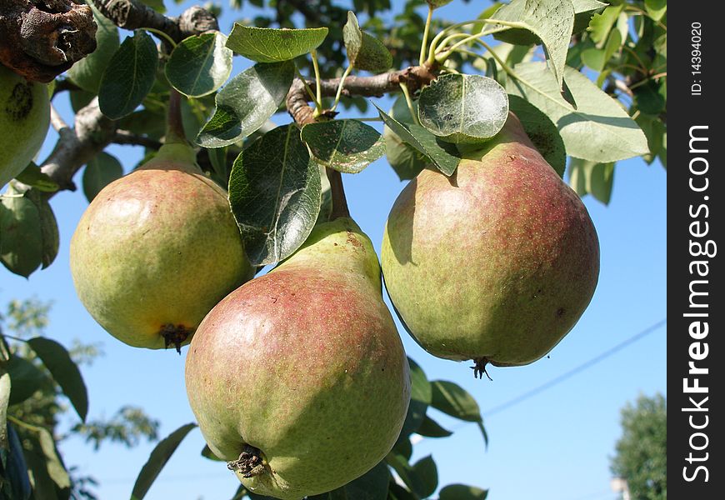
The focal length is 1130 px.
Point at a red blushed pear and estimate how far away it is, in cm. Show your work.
Location: (491, 257)
Endpoints: (461, 359), (518, 122)
Apparent size = √((518 - 461)² + (359 - 122)²) = 244 px
Physical size ≈ 8.2 cm
Distance from the camera = focal length × physical size / apparent size = 1130 × 8.2 / 244 = 38.0 cm
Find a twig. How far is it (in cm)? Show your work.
Location: (357, 87)
Endpoints: (286, 102), (436, 69)
Apparent size = √((436 - 286)² + (102 - 69)²) = 154 px
Physical size ≈ 6.1 cm
Distance from the camera = focal length × physical size / apparent size = 1130 × 6.1 / 154 = 44.8 cm
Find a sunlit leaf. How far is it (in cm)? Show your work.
Location: (274, 42)
Endpoints: (227, 43), (324, 38)
Apparent size = √((324 - 227)² + (43 - 38)²) = 97 px
Physical size ≈ 3.5 cm
Distance from the camera = focal length × physical size / apparent size = 1130 × 3.5 / 97 = 40.8 cm
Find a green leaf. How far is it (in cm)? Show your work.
Location: (584, 121)
Endpoints: (514, 69), (641, 154)
Apparent size = √((641 - 514)² + (154 - 69)²) = 153 px
Physical size ≈ 6.1 cm
Distance from the camera = focal length × physical size / apparent size = 1130 × 6.1 / 153 = 45.1 cm
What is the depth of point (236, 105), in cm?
42.2
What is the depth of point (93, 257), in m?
0.403
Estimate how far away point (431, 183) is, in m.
0.395
